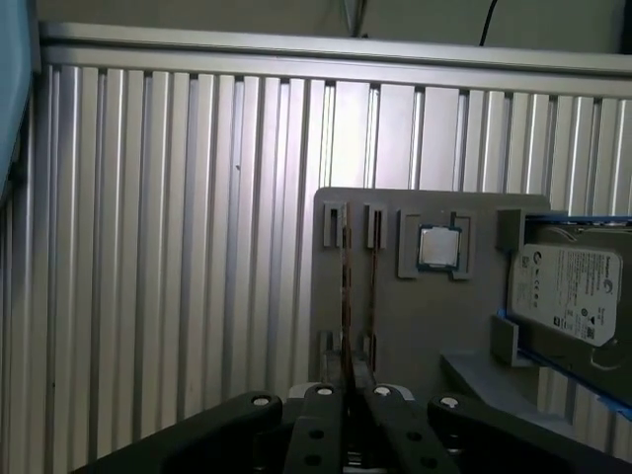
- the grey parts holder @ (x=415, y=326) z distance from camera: 338mm
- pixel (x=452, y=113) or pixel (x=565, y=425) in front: pixel (x=565, y=425)
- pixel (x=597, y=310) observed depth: 231mm
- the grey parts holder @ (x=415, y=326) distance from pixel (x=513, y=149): 177mm
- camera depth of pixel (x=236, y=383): 349mm
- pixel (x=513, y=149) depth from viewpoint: 340mm
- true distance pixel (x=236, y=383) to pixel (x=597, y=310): 281mm
